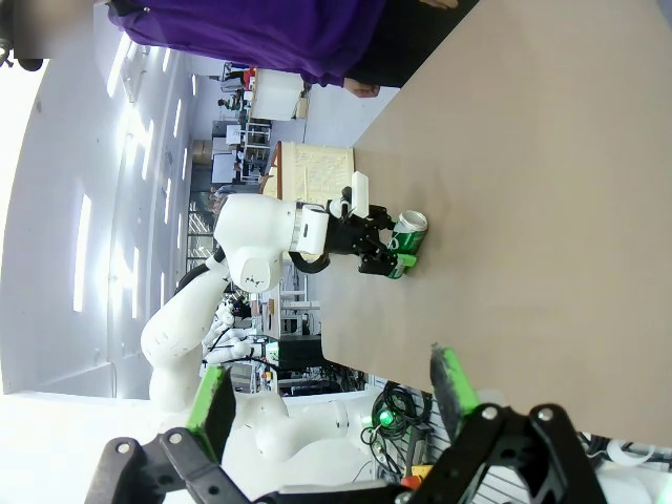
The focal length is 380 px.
Q: Which one is farther, camera-wise: the spot at <113, 224> or the spot at <268, 112>?
A: the spot at <268, 112>
Q: Say the depth of the spot at <507, 438>. Round it.
A: about 0.1 m
Q: does the spot at <61, 247> exceed 4 m in distance from the camera
A: no
Q: The spot at <202, 198> or the spot at <59, 93>, which one's closer?
A: the spot at <59, 93>
Q: Find the distance between the spot at <113, 224> and the spot at <600, 323>. Round it.
A: about 3.8 m
Q: Any idea how far the spot at <507, 438> is from the spot at <202, 198>? Round it.
A: about 5.1 m
Q: In this image, is the spot at <600, 323> over 0.17 m away from the camera?
A: yes
Q: How far does the spot at <268, 112> sit from the spot at <61, 247>? Round it.
A: about 2.4 m
